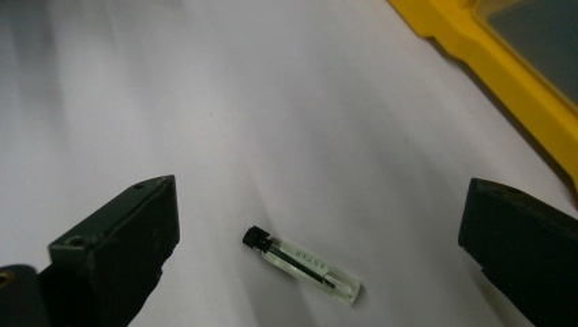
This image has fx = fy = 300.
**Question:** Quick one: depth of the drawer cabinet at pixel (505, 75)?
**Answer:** roughly 14.6 centimeters

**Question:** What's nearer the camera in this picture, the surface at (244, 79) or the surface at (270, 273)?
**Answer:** the surface at (270, 273)

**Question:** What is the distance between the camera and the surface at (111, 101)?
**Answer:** roughly 17.0 centimeters

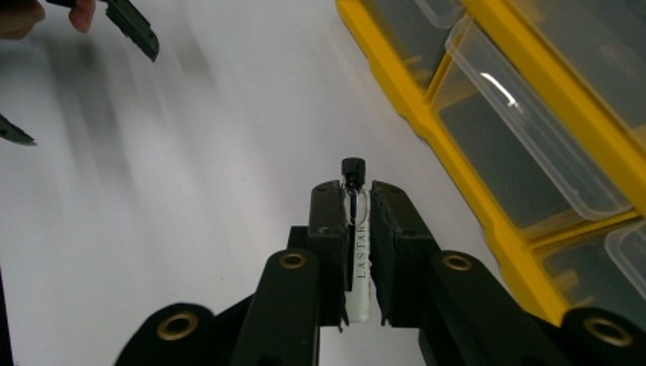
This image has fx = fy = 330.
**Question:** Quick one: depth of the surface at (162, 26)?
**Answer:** roughly 30.6 centimeters

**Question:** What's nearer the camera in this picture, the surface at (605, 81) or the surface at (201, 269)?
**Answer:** the surface at (605, 81)

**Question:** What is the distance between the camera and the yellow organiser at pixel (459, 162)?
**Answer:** roughly 23.5 centimeters

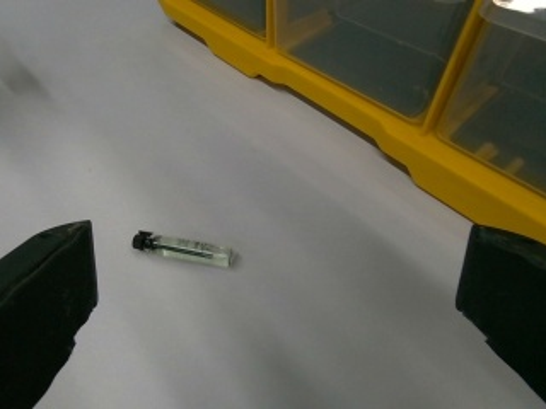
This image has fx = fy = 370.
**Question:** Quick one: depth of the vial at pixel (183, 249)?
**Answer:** roughly 18.6 centimeters

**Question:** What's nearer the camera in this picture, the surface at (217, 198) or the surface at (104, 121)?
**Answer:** the surface at (217, 198)

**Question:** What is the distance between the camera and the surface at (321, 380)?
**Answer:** roughly 15.6 centimeters

